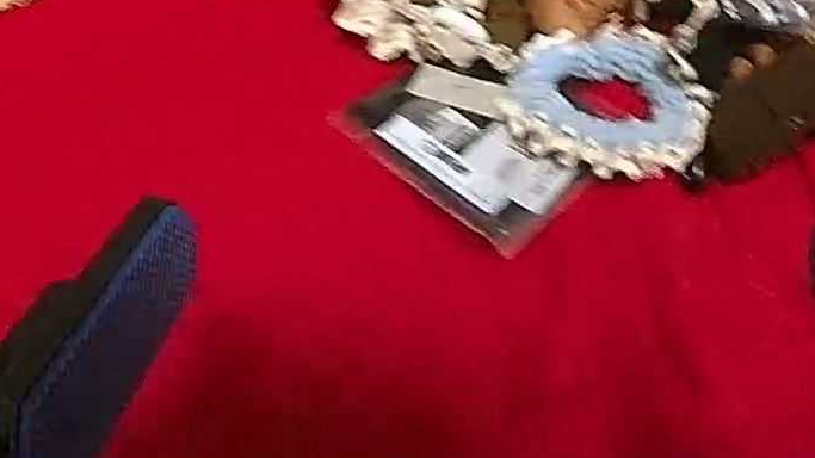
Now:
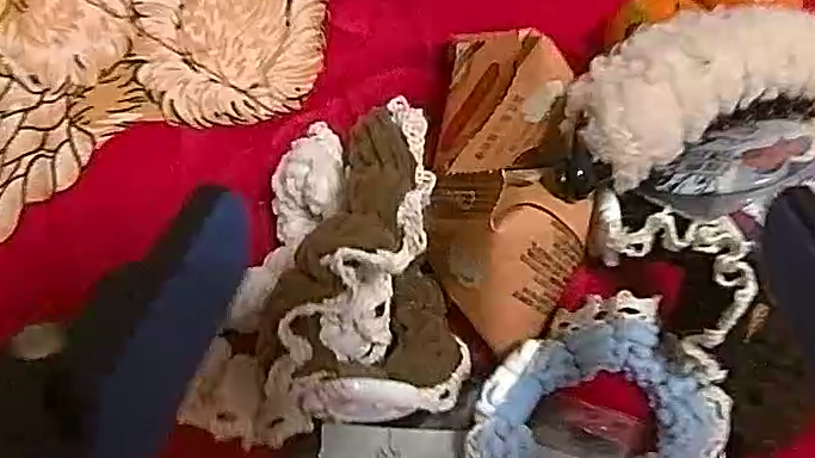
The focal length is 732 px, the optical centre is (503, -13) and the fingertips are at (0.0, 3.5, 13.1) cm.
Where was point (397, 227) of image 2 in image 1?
out of view
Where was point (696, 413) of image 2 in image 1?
[677, 111]
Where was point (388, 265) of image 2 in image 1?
out of view
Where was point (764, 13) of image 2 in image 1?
out of view
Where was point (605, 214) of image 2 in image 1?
out of view
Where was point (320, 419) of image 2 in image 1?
[422, 53]
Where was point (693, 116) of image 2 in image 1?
out of view
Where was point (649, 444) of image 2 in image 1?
[636, 119]
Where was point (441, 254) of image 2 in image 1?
out of view
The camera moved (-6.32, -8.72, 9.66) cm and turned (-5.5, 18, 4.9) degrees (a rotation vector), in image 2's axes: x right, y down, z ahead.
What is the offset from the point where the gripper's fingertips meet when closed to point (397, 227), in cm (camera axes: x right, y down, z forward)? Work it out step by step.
Match in image 1: out of view, so can't triangulate
Depth ≈ 13.6 cm
Right of the camera ≈ -2.1 cm
Down from the camera ≈ 4.7 cm
Offset = (right, down, depth) - fingertips = (-2.1, 4.7, 13.6) - (0.0, 3.5, 13.1) = (-2.1, 1.2, 0.5) cm
Between the fingers? maybe
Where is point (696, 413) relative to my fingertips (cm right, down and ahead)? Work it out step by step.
Match in image 1: (677, 111)
Lens distortion: too large to triangulate
Depth ≈ 15.1 cm
Right of the camera ≈ 4.7 cm
Down from the camera ≈ 10.3 cm
Offset = (right, down, depth) - fingertips = (4.7, 10.3, 15.1) - (0.0, 3.5, 13.1) = (4.7, 6.8, 2.0) cm
Between the fingers? no
